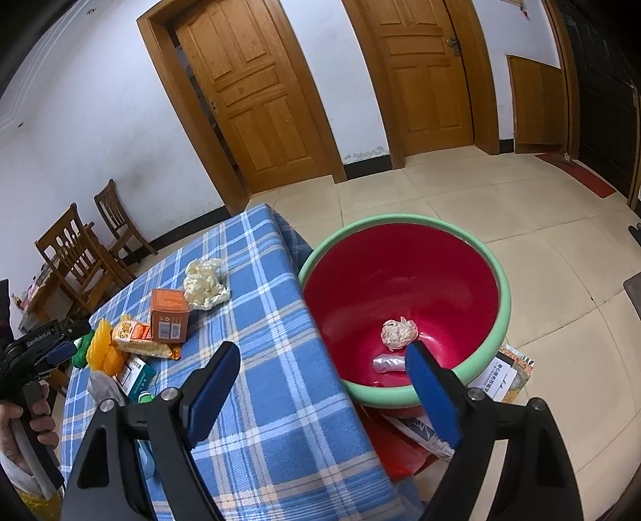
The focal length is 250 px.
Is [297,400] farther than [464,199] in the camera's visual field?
No

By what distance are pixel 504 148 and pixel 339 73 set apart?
1.460 metres

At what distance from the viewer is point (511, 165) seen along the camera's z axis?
128.1 centimetres

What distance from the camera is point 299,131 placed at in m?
1.649

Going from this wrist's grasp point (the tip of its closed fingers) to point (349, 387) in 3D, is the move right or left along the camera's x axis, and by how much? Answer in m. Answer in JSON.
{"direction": "right", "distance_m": 0.022}

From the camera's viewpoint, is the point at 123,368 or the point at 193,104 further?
the point at 193,104

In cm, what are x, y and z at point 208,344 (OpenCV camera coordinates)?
(-12.0, 7.0, 23.5)

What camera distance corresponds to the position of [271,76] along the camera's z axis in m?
1.322

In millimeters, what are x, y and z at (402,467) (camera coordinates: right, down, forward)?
(76, 178, 173)

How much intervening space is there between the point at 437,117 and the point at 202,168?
6.278 feet

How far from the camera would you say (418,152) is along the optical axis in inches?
68.63

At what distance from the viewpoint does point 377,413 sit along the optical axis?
0.372 m

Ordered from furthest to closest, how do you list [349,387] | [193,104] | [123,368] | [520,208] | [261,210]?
[193,104] → [520,208] → [261,210] → [123,368] → [349,387]

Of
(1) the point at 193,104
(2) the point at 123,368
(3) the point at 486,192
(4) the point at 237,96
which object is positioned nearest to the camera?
(2) the point at 123,368

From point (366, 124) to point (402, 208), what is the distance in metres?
0.694

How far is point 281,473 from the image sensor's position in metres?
0.127

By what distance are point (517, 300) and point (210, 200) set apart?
2.119 m

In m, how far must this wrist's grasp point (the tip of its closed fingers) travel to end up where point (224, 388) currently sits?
0.058

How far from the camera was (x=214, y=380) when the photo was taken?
0.271 feet

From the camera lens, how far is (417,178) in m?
1.464

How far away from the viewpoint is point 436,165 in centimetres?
152.6

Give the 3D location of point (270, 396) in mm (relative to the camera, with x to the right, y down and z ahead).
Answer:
(-40, 92, 175)

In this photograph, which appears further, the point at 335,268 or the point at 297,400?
the point at 335,268

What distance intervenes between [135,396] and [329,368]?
0.234 metres

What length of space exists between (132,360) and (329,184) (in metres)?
1.760

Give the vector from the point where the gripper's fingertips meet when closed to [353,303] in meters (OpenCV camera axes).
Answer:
(0.053, 0.006, 0.279)

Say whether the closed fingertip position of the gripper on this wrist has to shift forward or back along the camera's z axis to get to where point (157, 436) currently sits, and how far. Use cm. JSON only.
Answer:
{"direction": "back", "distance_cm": 8.1}
